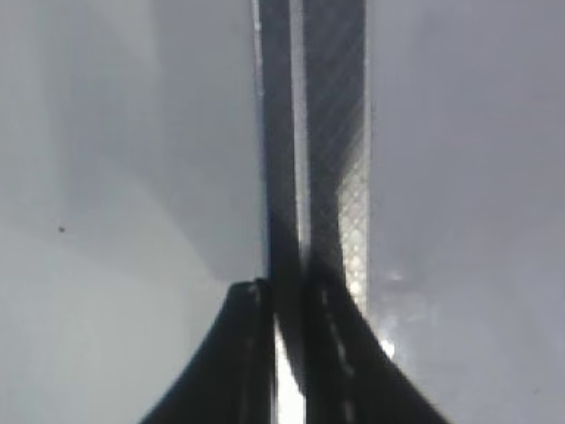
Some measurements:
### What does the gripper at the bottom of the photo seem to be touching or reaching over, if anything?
A long dark strip with pale edges

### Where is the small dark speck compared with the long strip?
The small dark speck is on the pale surface to the left of the long strip.

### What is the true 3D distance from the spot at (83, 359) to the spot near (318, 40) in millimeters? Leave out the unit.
71

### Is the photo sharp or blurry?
Blurry and low in detail

